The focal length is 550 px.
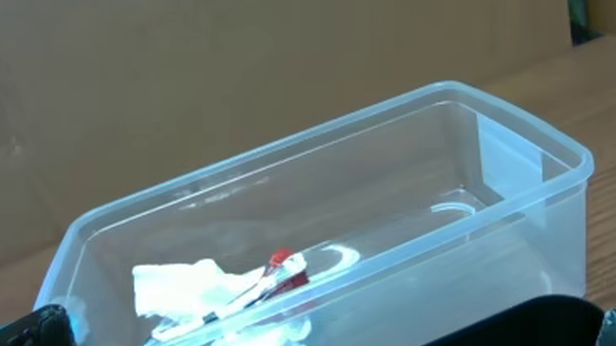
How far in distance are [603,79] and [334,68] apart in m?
0.298

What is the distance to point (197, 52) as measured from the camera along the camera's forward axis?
579mm

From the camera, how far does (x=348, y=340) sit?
0.293 meters

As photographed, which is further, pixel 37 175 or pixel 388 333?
pixel 37 175

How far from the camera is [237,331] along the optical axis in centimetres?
26.6

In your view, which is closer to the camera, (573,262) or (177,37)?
(573,262)

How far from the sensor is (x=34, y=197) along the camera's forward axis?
60.1 centimetres

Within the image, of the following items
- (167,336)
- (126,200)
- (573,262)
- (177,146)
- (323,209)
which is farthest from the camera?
(177,146)

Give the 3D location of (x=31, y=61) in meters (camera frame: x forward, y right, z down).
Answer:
(0.545, -0.275, -0.111)

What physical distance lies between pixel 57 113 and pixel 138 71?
0.093 metres

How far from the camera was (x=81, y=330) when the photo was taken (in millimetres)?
339

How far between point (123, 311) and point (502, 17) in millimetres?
528

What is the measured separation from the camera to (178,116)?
1.976 feet

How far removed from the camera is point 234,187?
430 mm

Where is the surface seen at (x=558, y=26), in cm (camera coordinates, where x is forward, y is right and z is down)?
(66.8, 31.9, -18.7)

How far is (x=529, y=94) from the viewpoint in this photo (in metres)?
0.600

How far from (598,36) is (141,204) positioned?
60.5 cm

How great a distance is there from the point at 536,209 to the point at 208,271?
24.0 cm

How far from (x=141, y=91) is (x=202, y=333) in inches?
14.95

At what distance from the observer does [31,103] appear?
561mm

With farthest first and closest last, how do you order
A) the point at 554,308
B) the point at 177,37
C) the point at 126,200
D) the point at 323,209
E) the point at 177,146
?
1. the point at 177,146
2. the point at 177,37
3. the point at 323,209
4. the point at 126,200
5. the point at 554,308

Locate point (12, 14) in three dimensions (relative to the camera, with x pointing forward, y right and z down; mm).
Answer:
(525, -284, -153)
